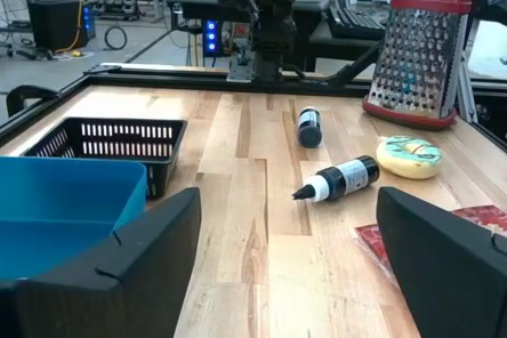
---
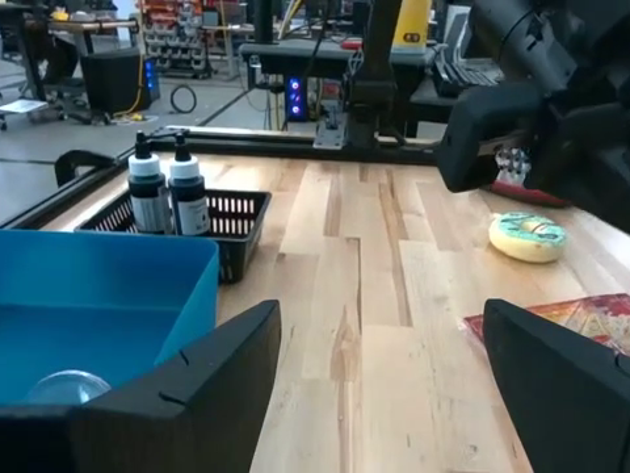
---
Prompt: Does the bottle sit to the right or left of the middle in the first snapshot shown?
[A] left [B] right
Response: B

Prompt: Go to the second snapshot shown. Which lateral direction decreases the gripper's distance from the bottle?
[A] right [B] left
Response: B

